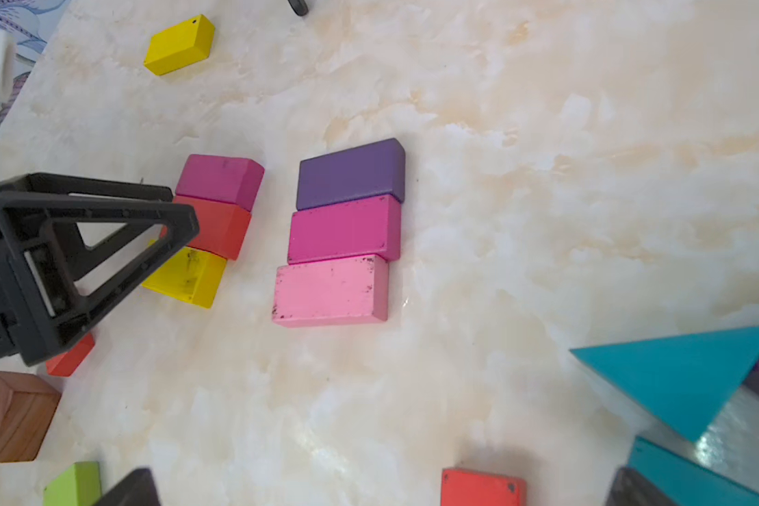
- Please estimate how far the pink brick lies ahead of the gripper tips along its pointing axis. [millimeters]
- 129 millimetres
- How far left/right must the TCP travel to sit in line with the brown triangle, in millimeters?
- left by 238 millimetres
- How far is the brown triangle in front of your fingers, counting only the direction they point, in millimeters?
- 153 millimetres
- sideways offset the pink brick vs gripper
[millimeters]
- left by 27 millimetres
